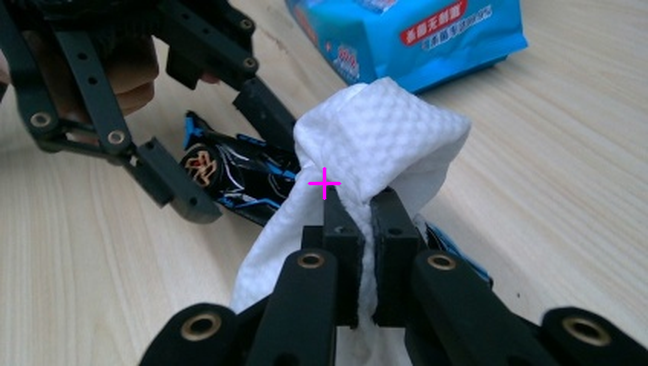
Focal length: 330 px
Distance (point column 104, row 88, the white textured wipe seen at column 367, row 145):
106 millimeters
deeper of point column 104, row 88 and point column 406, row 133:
Point column 104, row 88
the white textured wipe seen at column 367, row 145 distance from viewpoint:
89 millimeters
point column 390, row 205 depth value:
85 millimeters
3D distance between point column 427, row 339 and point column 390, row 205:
33 millimeters
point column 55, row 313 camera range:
178 millimeters
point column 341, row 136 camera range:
90 millimeters
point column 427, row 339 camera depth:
63 millimeters
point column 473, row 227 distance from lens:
175 millimeters
